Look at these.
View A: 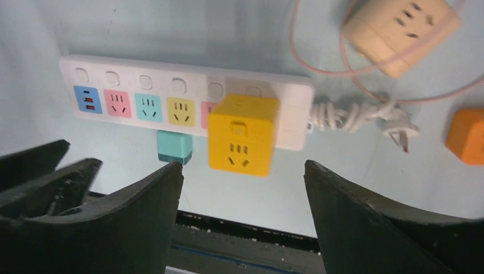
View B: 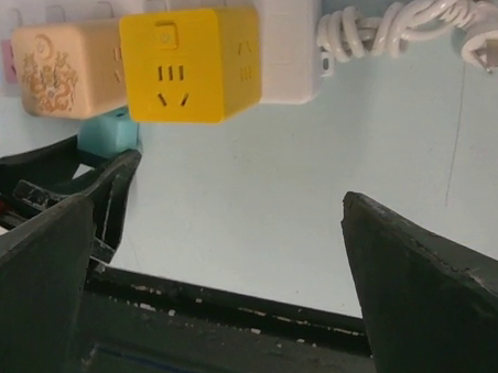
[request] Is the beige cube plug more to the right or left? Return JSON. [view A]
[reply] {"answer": "right"}
